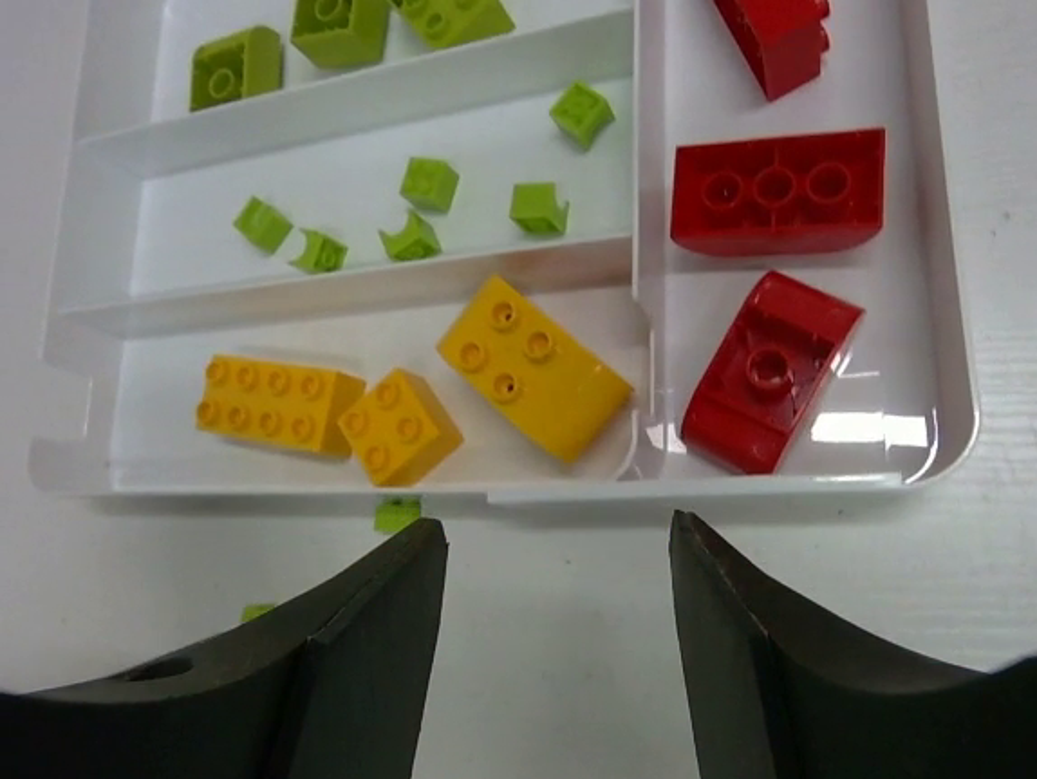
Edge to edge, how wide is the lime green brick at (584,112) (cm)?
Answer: 2.0 centimetres
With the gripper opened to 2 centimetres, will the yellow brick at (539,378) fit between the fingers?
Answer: no
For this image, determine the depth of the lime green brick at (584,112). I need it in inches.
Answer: 10.1 inches
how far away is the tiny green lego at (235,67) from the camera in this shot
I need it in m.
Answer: 0.313 metres
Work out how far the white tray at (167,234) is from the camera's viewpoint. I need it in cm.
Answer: 33.4 centimetres
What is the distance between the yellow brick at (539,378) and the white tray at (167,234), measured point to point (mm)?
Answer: 232 millimetres
